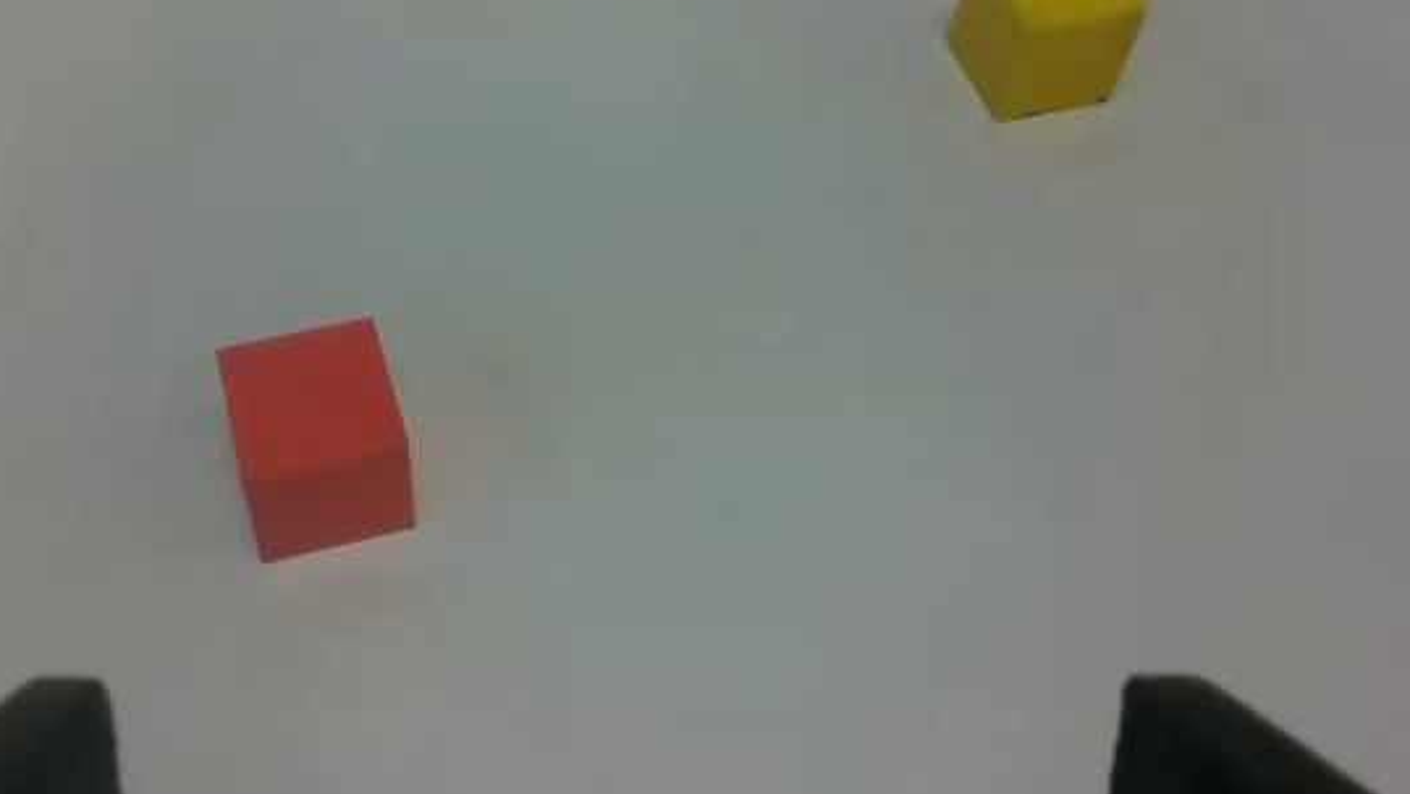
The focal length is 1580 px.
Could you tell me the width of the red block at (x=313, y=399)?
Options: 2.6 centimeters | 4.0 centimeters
4.0 centimeters
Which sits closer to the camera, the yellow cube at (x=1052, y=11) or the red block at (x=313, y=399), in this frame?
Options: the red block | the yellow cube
the red block
